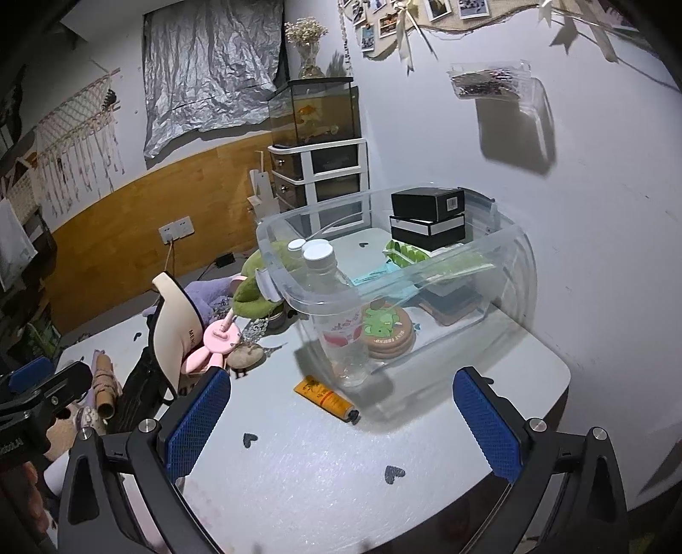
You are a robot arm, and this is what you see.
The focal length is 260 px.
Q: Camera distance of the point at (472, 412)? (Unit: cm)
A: About 8.7 cm.
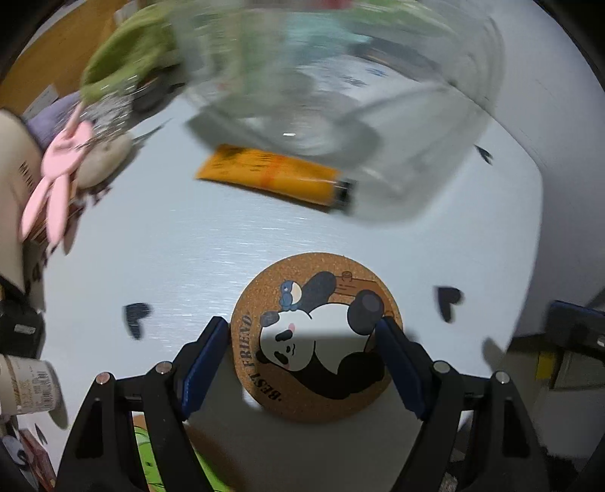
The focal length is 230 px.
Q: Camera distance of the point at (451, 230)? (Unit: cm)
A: About 17.1 cm.
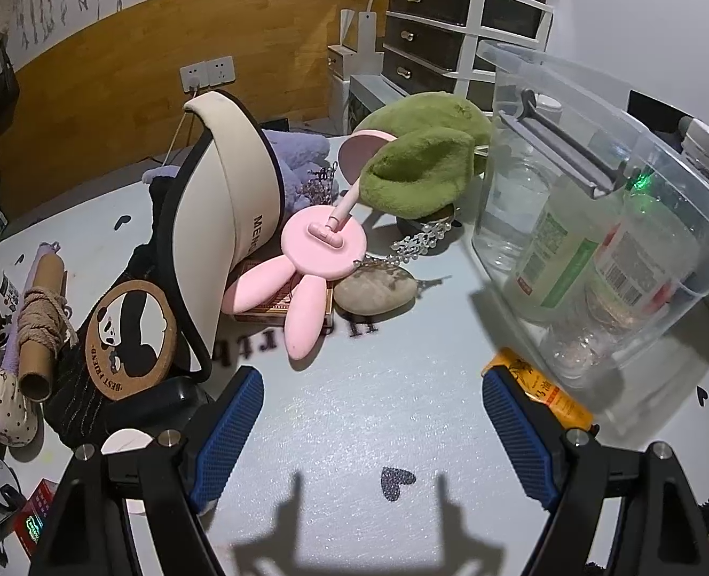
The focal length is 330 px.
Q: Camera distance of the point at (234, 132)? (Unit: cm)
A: About 21.5 cm.
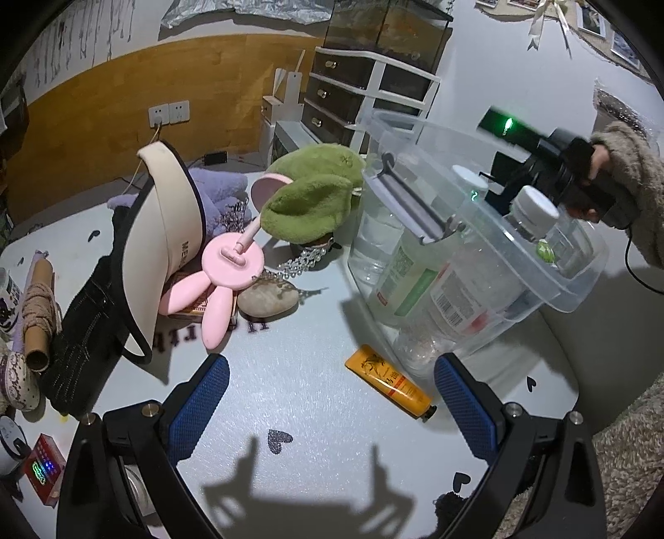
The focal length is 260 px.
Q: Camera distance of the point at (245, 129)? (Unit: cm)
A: About 85.0 cm.
